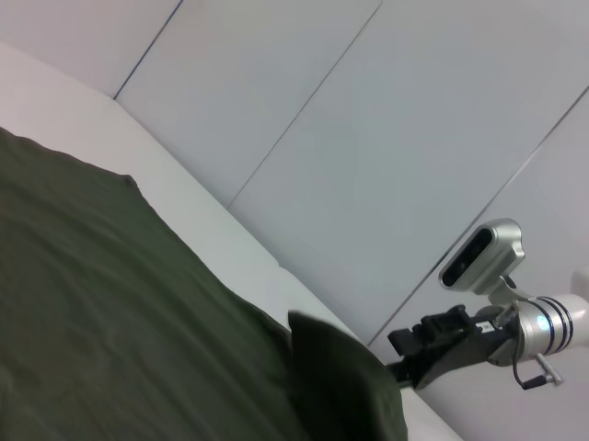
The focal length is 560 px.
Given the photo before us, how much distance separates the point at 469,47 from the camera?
91.8cm

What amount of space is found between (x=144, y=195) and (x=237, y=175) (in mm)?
304

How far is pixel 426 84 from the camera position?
3.086ft

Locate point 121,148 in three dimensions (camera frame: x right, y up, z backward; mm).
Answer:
(-276, 126, -933)

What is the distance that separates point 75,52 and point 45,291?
2.647 ft

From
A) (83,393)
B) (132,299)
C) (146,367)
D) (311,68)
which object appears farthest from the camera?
(311,68)

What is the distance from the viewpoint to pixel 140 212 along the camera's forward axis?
70.5 centimetres

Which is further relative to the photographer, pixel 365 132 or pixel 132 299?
pixel 365 132

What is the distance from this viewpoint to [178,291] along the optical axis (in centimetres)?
56.3

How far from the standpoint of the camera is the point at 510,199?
86.6 centimetres

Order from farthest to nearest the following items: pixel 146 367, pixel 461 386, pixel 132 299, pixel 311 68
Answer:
pixel 311 68 > pixel 461 386 > pixel 132 299 > pixel 146 367

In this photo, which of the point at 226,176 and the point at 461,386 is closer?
the point at 461,386

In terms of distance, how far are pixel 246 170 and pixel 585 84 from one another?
581 millimetres

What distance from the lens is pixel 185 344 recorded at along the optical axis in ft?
1.61

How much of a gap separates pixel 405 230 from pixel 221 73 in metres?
0.49

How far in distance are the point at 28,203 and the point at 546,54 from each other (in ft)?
2.50

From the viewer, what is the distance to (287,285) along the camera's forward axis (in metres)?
0.90

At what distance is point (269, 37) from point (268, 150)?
0.719 feet

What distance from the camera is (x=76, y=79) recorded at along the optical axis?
1129 millimetres

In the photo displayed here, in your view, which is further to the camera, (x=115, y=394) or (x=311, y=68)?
(x=311, y=68)

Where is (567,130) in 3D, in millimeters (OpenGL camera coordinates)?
(415, 139, -844)

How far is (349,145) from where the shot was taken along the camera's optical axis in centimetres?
98.8

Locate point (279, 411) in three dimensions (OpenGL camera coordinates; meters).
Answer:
(-0.008, -0.160, -0.481)
